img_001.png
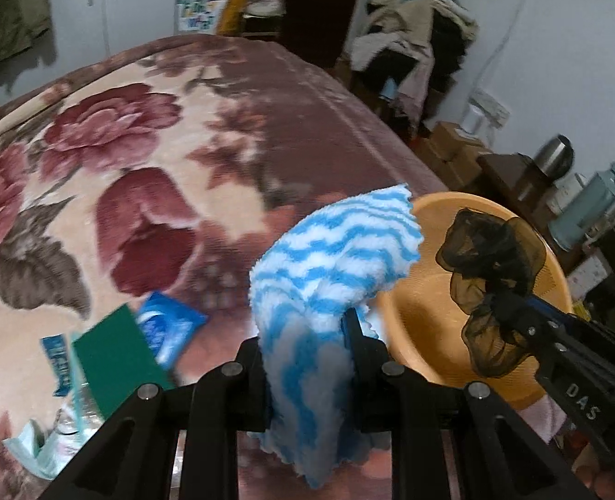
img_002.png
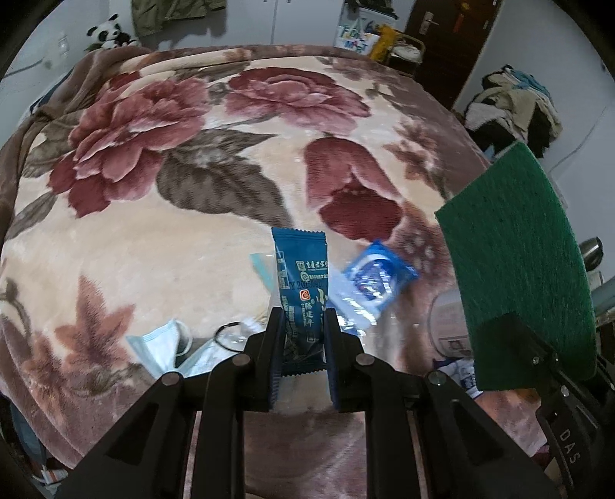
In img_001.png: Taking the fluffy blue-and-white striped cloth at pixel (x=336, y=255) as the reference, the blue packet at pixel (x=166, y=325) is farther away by 0.146 m.
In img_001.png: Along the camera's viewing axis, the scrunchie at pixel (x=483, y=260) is 0.148 m out.
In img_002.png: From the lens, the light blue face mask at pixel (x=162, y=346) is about 0.227 m away.
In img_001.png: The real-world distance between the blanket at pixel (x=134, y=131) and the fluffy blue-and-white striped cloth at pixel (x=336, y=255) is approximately 0.599 m.
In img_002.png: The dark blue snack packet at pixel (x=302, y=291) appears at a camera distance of 0.117 m.
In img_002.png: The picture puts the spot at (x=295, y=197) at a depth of 0.359 m.
